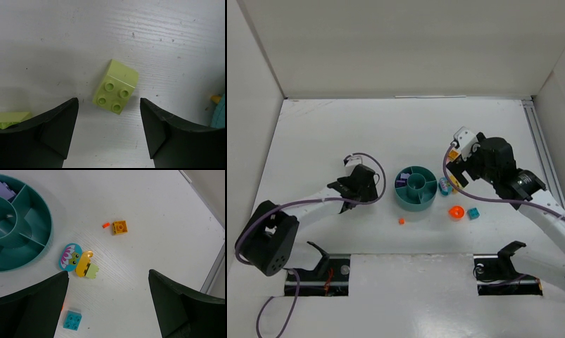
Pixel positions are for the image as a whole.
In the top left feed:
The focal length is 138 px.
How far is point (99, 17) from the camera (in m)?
0.13
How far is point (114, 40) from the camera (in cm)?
13.9
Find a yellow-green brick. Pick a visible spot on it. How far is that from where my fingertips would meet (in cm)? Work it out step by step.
Where the fingertips would meet: pixel (108, 100), depth ≈ 14.9 cm
Yellow-green brick: pixel (115, 87), depth ≈ 13.3 cm
Forward = object depth - fingertip depth = 13.3 - 14.9 = -1.6 cm
Right of the fingertips ≈ 0.8 cm
Down from the fingertips ≈ -1.4 cm
Straight-line distance = √(forward² + right² + down²) = √((-1.6)² + 0.8² + (-1.4)²) = 2.3 cm
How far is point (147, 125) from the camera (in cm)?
11.9
